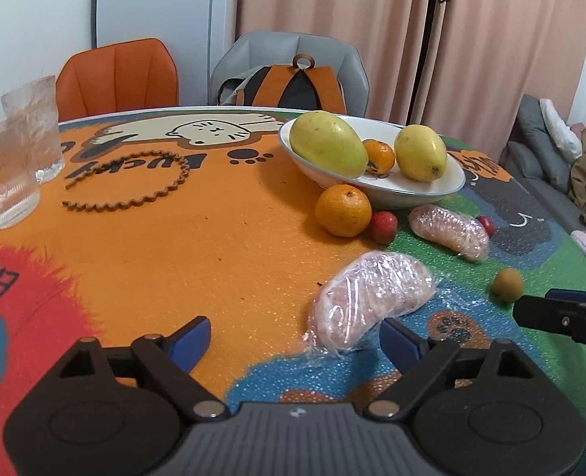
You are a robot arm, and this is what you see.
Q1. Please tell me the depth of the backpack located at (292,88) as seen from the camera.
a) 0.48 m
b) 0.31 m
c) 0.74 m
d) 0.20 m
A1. c) 0.74 m

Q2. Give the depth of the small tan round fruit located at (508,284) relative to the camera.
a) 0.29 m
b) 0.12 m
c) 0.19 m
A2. c) 0.19 m

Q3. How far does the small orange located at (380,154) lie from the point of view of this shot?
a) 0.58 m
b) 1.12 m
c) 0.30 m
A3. c) 0.30 m

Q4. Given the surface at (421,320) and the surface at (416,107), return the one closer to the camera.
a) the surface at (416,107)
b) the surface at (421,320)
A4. b) the surface at (421,320)

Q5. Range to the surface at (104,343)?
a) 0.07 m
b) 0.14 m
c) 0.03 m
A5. b) 0.14 m

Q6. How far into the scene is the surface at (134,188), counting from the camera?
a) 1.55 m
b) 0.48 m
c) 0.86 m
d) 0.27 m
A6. d) 0.27 m

